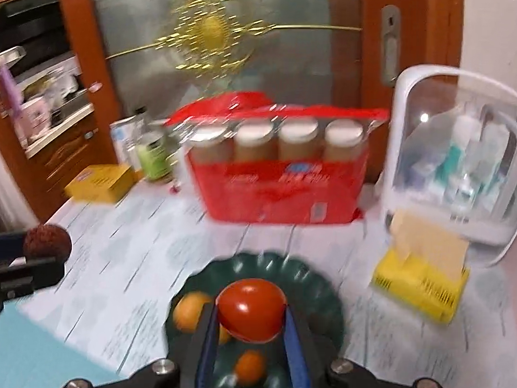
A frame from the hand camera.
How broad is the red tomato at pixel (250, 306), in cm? 2.8
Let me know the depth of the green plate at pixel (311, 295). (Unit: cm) 39.6
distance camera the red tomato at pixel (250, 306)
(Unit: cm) 10.9
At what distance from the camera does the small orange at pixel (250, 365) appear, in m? 0.306
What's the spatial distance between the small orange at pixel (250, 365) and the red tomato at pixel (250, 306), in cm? 23.1
